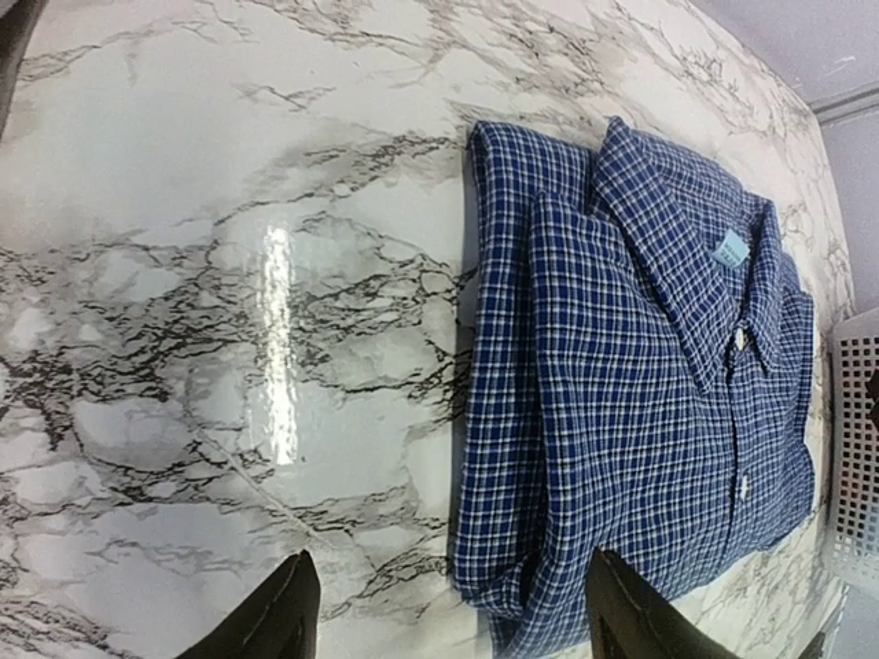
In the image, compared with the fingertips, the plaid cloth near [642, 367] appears higher.
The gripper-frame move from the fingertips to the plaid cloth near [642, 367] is 73mm right, 8mm up and 85mm forward.
